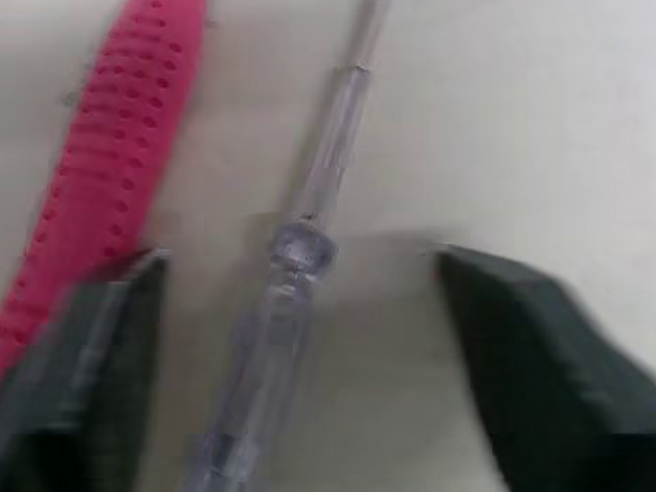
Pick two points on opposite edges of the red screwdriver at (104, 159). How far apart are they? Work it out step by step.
Actual size ≈ 2.0 cm
Opposite edges: (65, 144), (159, 182)
Apparent size = sqrt((159 - 65)^2 + (182 - 144)^2) = 101 px
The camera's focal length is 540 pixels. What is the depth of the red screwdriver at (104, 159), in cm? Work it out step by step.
Distance from the camera = focal length * actual size / apparent size = 540 * 2.0 / 101 = 10.7 cm
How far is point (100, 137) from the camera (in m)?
0.108
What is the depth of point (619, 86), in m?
0.105
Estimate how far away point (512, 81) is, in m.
0.108
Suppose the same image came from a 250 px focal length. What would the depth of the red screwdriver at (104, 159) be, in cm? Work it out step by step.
Distance from the camera = focal length * actual size / apparent size = 250 * 2.0 / 101 = 5.0 cm
